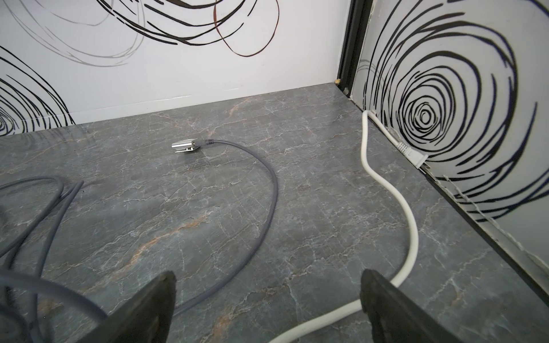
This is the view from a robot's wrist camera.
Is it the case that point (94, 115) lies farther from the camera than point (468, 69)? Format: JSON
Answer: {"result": true}
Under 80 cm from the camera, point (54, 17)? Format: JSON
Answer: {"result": true}
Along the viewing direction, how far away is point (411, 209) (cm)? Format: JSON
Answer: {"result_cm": 21.1}
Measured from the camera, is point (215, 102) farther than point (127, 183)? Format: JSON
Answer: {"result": true}
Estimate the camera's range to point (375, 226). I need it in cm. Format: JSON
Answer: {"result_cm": 20.2}
